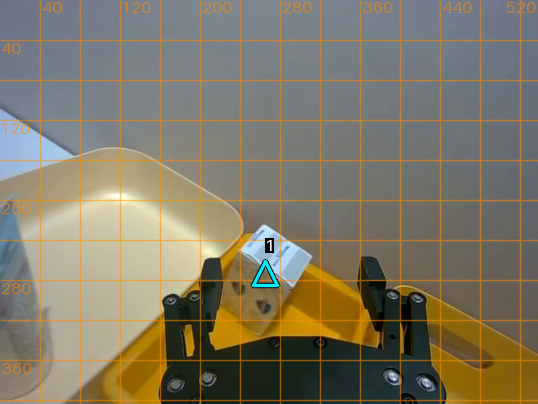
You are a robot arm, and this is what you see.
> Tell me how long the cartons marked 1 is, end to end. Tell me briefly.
Somewhere around 11.2cm.
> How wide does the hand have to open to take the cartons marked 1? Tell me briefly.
Roughly 7.1cm.
